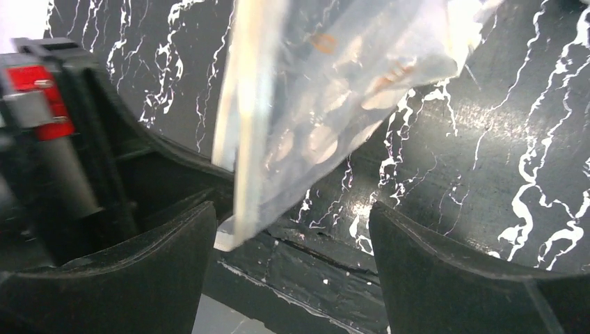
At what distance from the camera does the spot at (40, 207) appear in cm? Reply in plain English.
I'd say 8.9 cm.
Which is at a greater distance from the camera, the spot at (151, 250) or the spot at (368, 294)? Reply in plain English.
The spot at (368, 294) is the farther one.
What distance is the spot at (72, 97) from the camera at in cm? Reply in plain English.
Looks like 8.8 cm.
